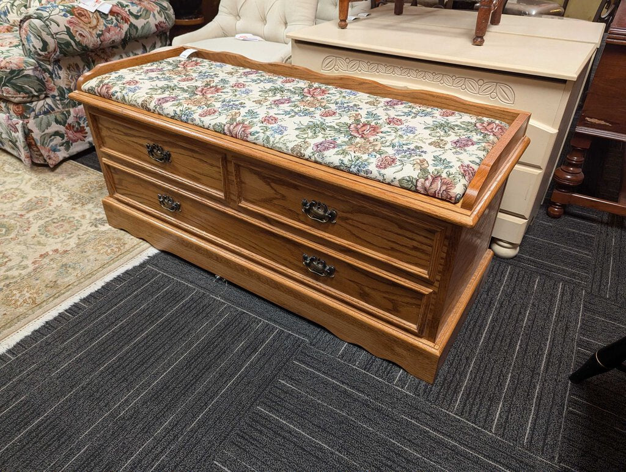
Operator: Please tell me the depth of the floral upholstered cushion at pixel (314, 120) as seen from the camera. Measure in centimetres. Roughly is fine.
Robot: 136 cm, roughly.
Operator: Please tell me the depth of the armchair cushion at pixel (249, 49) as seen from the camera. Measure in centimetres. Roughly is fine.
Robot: 223 cm, roughly.
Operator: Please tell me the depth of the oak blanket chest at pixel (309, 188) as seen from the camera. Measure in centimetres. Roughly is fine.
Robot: 130 cm, roughly.
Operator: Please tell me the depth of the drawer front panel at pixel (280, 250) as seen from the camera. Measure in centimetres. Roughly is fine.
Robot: 146 cm, roughly.
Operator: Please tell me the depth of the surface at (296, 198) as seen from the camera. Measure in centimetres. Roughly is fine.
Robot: 134 cm, roughly.
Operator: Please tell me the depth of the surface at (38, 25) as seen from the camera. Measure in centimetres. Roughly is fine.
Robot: 196 cm, roughly.
